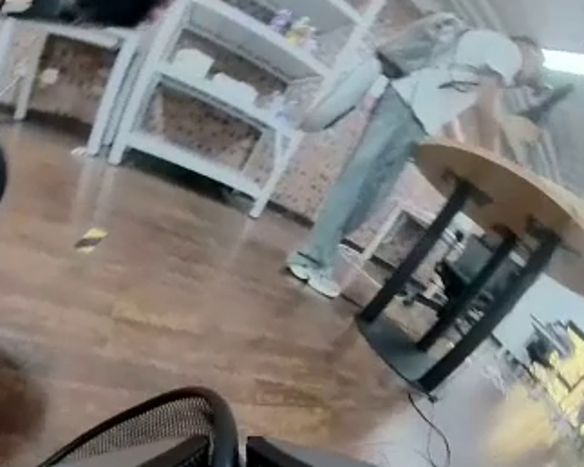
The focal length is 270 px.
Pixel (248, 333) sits 629 millimeters from the camera.
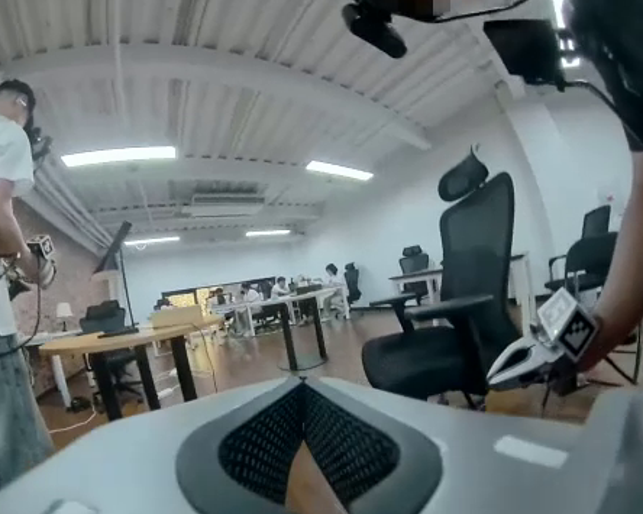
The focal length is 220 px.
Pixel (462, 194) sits 833 millimeters from the camera.
